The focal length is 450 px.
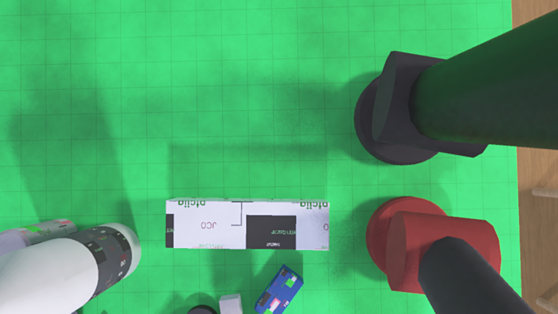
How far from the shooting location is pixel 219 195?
68.7 centimetres

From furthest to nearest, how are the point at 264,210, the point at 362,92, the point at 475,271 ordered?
the point at 362,92, the point at 264,210, the point at 475,271

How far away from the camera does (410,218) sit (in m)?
0.51

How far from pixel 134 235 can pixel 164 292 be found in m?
0.10

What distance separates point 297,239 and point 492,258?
243mm

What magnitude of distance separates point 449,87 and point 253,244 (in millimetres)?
358

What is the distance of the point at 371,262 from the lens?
26.75 inches

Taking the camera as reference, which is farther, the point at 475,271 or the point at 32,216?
the point at 32,216

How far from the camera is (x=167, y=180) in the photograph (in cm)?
68.9

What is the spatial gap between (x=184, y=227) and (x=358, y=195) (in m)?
0.26

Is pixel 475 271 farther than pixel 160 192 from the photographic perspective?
No

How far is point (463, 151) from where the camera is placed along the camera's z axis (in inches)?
20.26

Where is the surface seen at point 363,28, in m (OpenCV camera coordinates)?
(0.130, -0.199, 0.690)

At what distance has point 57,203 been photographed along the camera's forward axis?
2.270 feet

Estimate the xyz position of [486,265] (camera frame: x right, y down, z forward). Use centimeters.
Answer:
(19.9, 10.5, 43.0)

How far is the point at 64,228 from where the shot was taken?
65.1 centimetres

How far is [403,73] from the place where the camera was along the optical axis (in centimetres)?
48.4

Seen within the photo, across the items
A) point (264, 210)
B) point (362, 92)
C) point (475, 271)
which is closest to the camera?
point (475, 271)

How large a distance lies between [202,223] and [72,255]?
0.17 metres

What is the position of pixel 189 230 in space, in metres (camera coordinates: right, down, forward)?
(-0.123, 0.101, 0.618)

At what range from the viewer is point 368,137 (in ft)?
2.13

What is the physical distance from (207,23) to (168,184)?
25.6cm

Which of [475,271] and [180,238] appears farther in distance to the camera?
[180,238]
